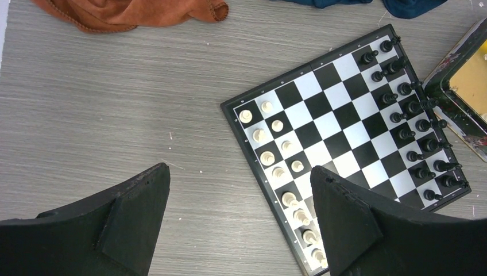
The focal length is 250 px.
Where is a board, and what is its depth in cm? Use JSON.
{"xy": [340, 131], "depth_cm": 35.7}
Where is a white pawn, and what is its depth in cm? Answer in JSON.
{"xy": [300, 215], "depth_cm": 34.1}
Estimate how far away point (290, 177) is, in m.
0.350
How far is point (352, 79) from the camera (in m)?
0.361
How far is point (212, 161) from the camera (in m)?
0.360
